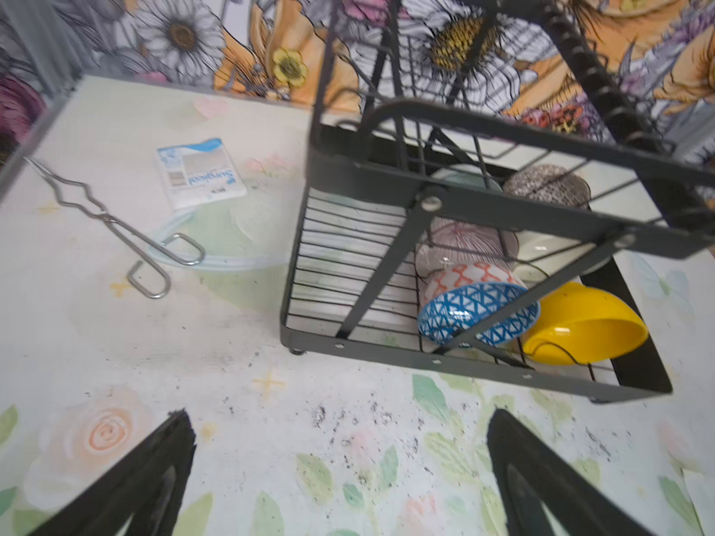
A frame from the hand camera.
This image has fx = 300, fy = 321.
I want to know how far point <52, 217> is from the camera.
32.6 centimeters.
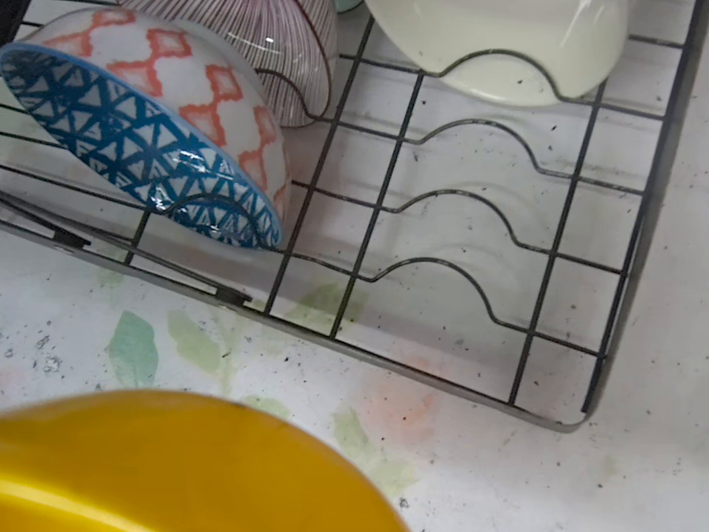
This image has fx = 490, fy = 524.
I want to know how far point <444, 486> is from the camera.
21.9 centimeters.
